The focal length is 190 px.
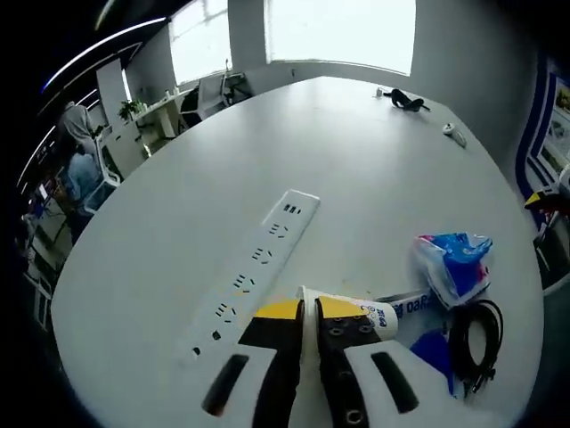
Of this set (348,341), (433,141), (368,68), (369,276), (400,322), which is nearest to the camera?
(348,341)

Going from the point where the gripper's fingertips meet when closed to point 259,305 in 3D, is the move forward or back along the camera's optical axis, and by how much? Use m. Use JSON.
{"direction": "forward", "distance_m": 0.063}

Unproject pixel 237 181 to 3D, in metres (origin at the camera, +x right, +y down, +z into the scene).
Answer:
(-0.122, -0.070, 0.328)

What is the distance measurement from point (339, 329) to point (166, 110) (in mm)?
3527

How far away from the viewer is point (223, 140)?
454mm

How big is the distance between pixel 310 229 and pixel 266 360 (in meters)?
0.20

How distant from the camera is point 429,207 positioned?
275 mm

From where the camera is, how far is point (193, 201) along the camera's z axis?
0.30 m

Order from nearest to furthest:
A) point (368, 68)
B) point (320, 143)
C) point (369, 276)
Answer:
point (369, 276) < point (320, 143) < point (368, 68)

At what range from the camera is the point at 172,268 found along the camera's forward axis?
0.697ft

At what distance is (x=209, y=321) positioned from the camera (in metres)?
0.17

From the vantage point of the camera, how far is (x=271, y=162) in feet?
1.19

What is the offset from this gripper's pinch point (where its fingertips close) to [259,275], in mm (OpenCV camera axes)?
(-49, 15, 87)

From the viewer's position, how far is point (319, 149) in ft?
1.28

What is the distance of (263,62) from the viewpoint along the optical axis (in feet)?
5.91

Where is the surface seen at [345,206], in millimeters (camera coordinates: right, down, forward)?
(62, -20, 279)

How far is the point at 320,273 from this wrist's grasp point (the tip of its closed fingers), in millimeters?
91

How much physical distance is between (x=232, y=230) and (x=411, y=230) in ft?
0.85

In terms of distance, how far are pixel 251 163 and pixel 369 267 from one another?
0.966 ft

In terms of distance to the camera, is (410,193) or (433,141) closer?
(410,193)

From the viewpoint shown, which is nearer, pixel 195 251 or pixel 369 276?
pixel 369 276

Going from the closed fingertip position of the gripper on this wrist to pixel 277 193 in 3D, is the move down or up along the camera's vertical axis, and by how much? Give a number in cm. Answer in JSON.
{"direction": "up", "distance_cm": 9.2}

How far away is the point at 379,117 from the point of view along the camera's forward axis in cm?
55.8

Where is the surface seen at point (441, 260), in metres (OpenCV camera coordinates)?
(0.138, 0.042, 0.150)

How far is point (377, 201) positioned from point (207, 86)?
2.10 meters

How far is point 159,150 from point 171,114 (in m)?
2.69

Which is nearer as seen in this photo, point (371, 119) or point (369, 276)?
point (369, 276)
